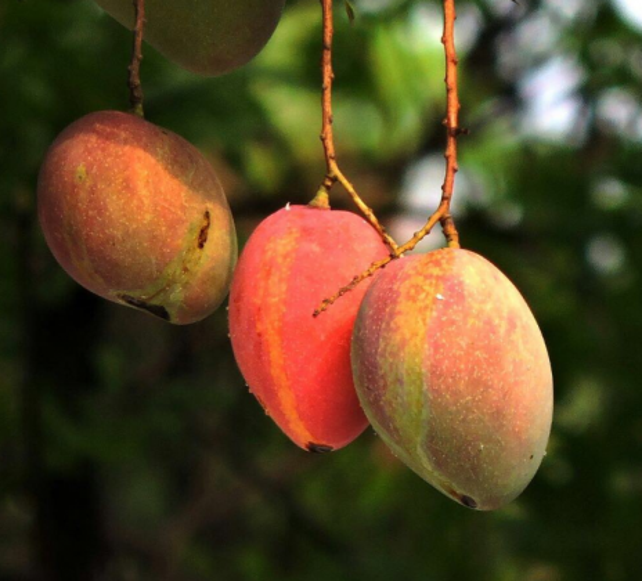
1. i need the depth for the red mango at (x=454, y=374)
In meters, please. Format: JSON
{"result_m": 0.585}
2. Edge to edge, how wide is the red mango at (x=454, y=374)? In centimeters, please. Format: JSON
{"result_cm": 7.3}
